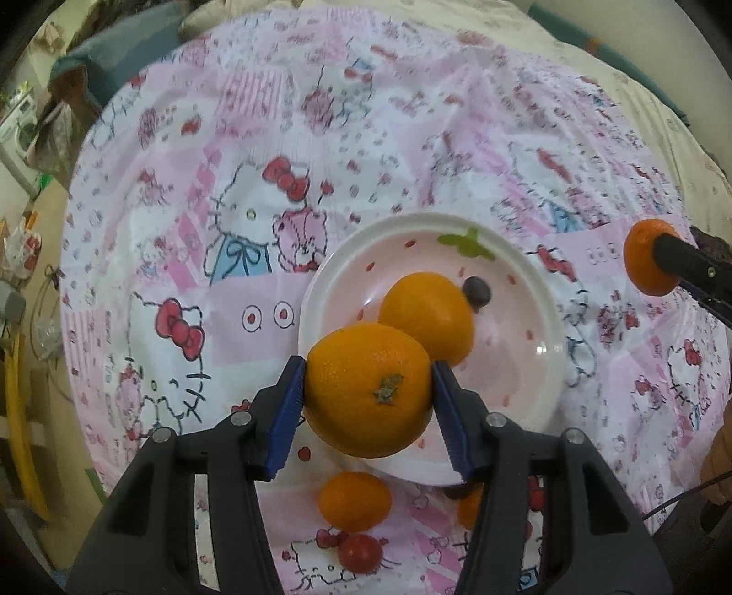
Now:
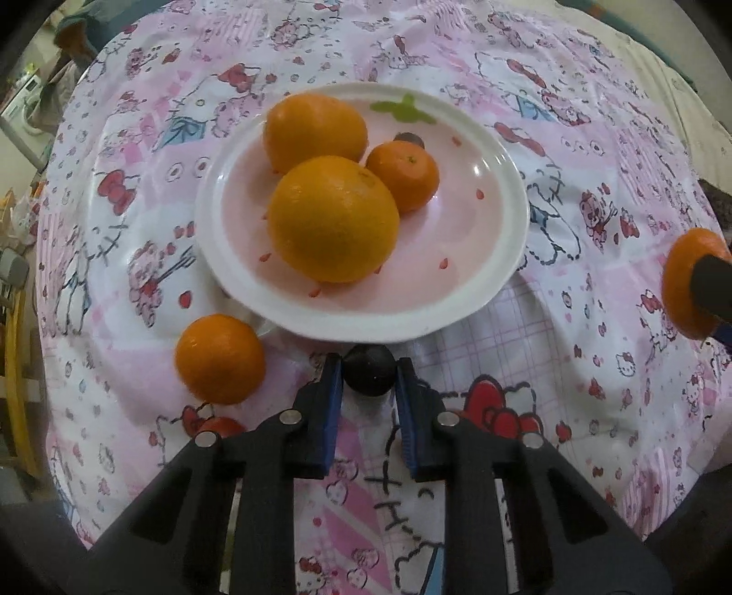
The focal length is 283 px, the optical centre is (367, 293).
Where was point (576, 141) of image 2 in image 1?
[597, 248]
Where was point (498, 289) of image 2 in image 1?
[543, 423]
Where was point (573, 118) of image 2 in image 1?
[595, 219]
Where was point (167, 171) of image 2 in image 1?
[242, 316]
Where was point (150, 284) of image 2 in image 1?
hidden
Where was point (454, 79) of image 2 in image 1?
[499, 191]
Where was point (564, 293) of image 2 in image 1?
[582, 406]
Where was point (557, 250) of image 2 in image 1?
[580, 373]
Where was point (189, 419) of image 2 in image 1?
[322, 537]
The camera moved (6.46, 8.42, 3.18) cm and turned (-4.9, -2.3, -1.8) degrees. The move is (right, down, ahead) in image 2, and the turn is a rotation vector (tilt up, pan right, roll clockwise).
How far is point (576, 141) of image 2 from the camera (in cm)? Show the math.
Same point in image 1: (597, 248)
Lens distortion: too large to triangulate
Depth by eye ≈ 18.3 cm
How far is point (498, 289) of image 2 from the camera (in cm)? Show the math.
Same point in image 1: (543, 423)
Lens distortion: too large to triangulate
Depth by eye ≈ 12.3 cm
